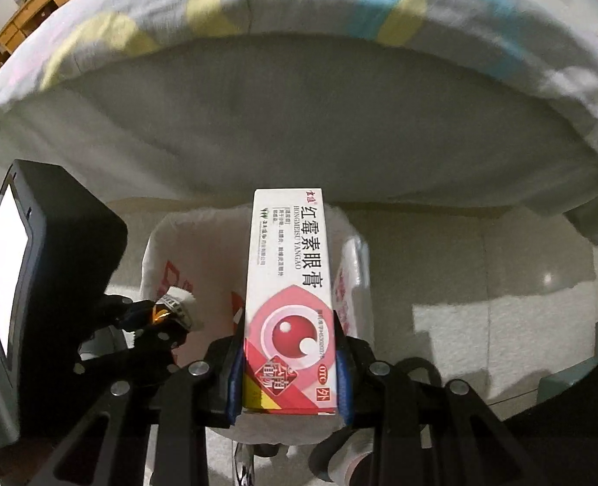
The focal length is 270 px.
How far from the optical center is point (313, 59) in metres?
0.119

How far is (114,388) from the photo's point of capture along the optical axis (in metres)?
0.058

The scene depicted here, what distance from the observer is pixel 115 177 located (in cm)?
24.7

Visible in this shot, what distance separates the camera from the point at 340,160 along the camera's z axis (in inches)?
8.77

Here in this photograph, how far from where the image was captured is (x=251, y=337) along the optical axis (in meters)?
0.089

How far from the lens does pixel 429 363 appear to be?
0.392 m

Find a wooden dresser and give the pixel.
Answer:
[31,14]

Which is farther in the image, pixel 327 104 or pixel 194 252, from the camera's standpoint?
pixel 194 252

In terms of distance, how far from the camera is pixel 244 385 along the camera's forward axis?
0.080 meters

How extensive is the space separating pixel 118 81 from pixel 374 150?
0.649 ft

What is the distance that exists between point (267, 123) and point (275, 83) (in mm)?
40

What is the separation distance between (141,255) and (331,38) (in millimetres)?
546

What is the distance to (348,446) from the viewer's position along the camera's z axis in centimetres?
30.9

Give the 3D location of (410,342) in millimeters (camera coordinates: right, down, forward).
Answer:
(199, 173, 420)

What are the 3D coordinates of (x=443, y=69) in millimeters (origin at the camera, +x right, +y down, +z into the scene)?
(82, -99, 111)

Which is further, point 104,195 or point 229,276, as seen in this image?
point 229,276

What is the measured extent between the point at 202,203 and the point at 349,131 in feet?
0.687

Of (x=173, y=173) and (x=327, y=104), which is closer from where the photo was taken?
(x=327, y=104)

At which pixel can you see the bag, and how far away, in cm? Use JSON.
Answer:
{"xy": [160, 258], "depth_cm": 27.2}
